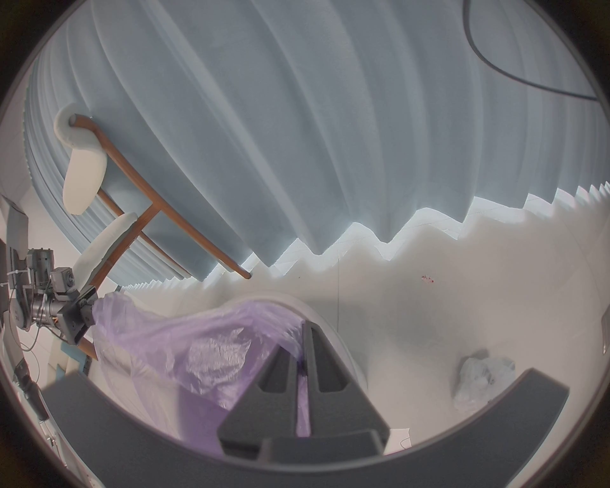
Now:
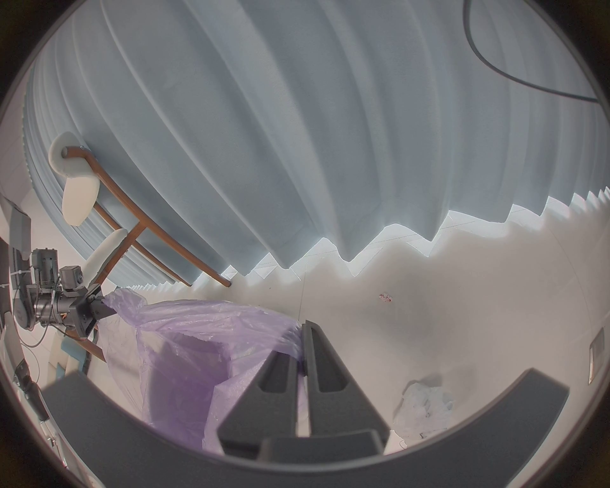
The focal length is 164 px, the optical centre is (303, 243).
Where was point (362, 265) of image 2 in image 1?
[397, 249]
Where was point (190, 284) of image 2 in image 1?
[201, 280]
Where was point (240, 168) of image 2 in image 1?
[285, 140]
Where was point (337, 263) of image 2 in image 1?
[371, 248]
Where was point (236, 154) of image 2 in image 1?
[282, 125]
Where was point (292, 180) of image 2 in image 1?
[332, 159]
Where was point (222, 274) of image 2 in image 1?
[242, 264]
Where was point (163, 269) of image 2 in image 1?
[170, 263]
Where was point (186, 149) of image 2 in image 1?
[230, 112]
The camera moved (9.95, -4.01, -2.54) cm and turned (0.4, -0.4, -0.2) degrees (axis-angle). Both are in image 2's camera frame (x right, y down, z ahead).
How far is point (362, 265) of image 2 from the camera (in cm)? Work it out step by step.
In image 1: (397, 249)
Lens distortion: too large to triangulate
Depth by eye ≈ 44.3 cm
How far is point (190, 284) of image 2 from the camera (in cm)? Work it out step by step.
In image 1: (201, 280)
Lens distortion: too large to triangulate
Depth by eye ≈ 75.0 cm
